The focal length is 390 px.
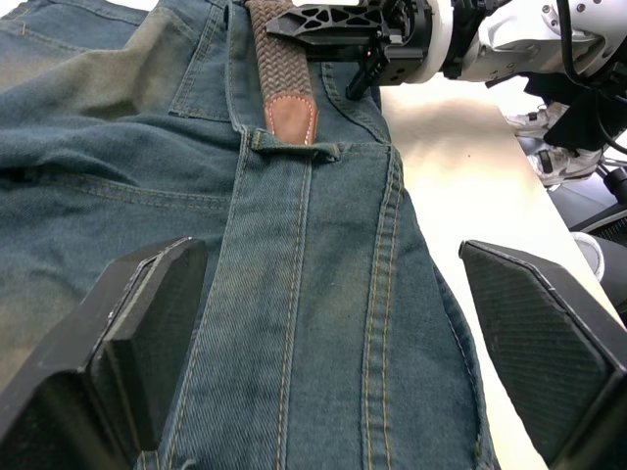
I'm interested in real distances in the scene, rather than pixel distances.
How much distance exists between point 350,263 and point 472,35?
0.17 m

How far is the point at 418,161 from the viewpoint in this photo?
28.2 cm

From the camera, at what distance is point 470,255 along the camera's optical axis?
0.325 ft

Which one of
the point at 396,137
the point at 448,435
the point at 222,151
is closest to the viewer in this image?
the point at 448,435

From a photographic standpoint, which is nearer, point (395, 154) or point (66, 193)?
point (66, 193)

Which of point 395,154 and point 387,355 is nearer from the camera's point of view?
point 387,355

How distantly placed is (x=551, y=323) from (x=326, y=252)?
0.434 ft

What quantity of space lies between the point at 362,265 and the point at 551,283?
0.13 m

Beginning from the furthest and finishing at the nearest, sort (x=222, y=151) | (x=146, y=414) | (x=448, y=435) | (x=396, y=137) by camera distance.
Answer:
(x=396, y=137)
(x=222, y=151)
(x=448, y=435)
(x=146, y=414)

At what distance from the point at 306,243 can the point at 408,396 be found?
3.26 inches

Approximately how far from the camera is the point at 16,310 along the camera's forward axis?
0.15 m

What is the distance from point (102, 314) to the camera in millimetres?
61

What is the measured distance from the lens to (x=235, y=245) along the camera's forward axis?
18.8cm

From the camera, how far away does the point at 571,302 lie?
0.07 meters

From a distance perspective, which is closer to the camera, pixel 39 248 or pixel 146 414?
pixel 146 414

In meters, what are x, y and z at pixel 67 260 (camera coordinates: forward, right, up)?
(0.157, -0.101, -0.010)

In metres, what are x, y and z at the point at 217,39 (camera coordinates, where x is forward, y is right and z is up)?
(0.264, -0.065, 0.135)

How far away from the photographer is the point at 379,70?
0.780 ft

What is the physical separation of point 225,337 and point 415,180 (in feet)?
0.57

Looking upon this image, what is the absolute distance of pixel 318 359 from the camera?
166 millimetres

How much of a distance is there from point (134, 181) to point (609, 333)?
7.00 inches

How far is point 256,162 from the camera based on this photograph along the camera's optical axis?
0.21 meters

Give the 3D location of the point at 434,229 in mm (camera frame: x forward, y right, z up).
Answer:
(245, 77, 4)
